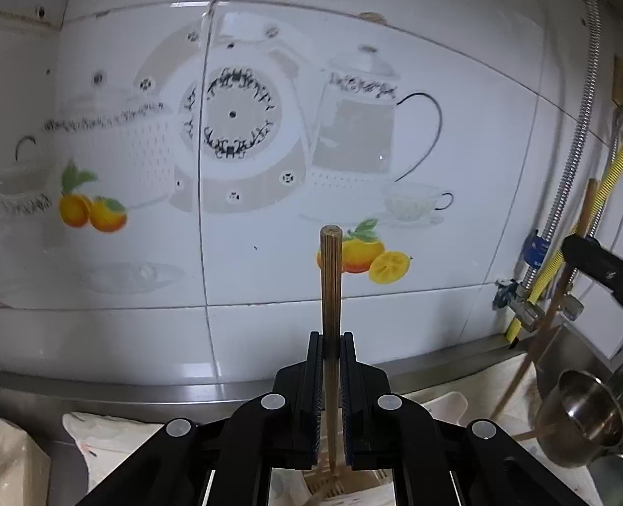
further back: point (547, 140) or the white utensil basket at (346, 499):
Point (547, 140).
further back: point (479, 374) or point (225, 220):
Point (479, 374).
further back: point (388, 363) or point (183, 130):
Point (388, 363).
the tiled wall at (254, 142) distance from viewpoint:
210 millimeters.
point (421, 50) distance to camera:
199 millimeters.
viewer distance to point (217, 217):
230 millimeters.
the tiled wall at (254, 142) distance from the white utensil basket at (346, 499):
294 millimeters.
